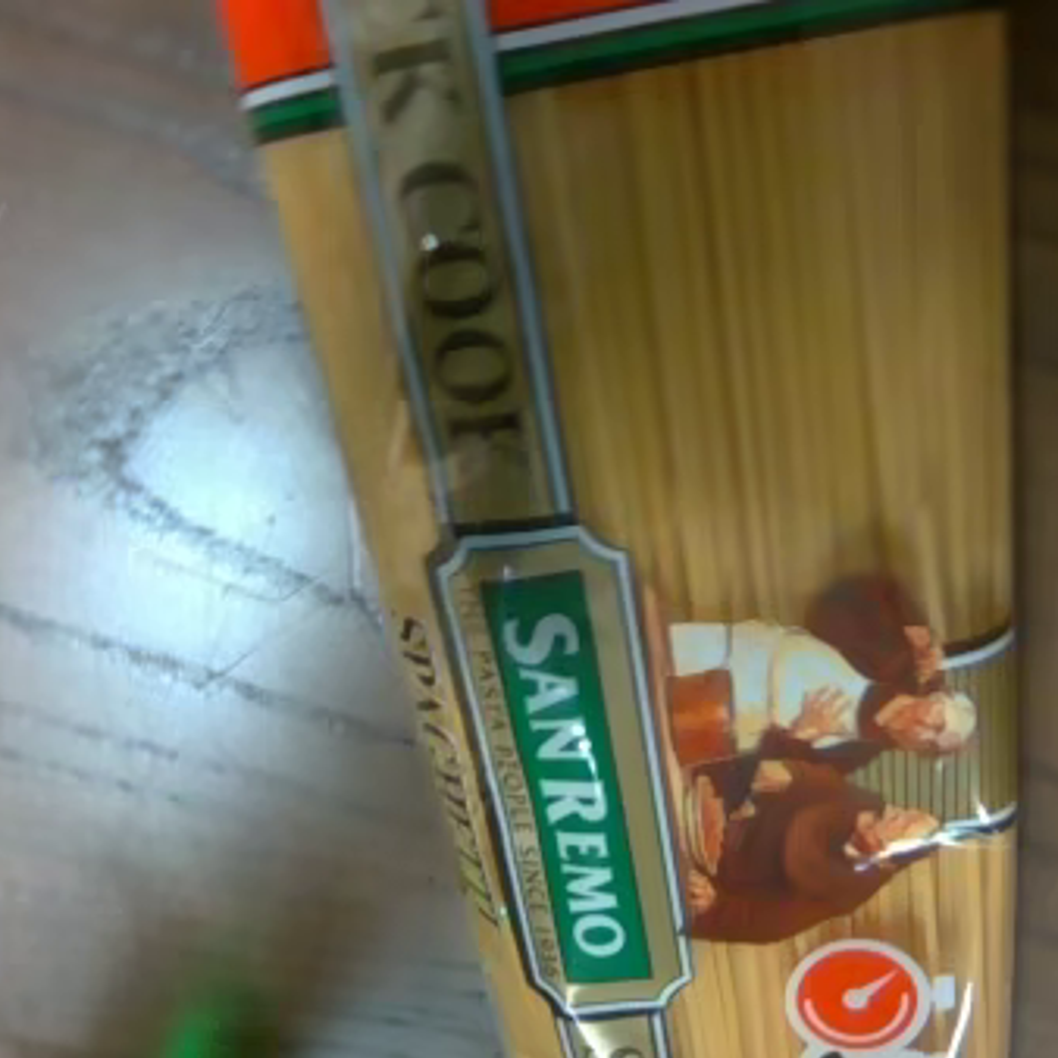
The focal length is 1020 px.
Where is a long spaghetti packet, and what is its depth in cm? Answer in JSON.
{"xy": [646, 208], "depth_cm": 10.6}
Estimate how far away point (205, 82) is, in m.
0.132
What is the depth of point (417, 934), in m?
0.189
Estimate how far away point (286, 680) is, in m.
0.168
